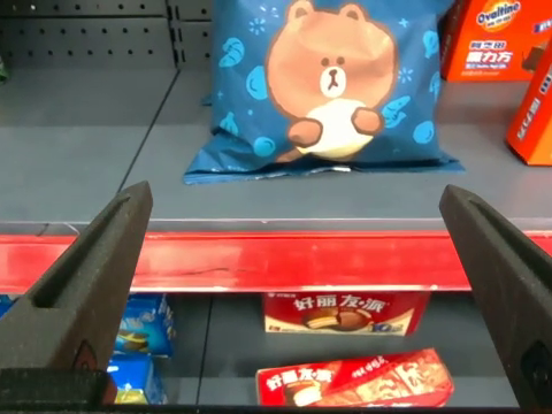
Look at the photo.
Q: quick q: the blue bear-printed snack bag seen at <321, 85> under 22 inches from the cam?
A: yes
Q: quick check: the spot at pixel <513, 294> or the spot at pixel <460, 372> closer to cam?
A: the spot at pixel <513, 294>
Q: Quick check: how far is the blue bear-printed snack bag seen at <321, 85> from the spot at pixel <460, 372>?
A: 23.1 inches
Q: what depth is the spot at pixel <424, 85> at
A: 10.5 inches
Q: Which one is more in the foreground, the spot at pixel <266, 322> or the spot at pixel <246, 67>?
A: the spot at pixel <246, 67>
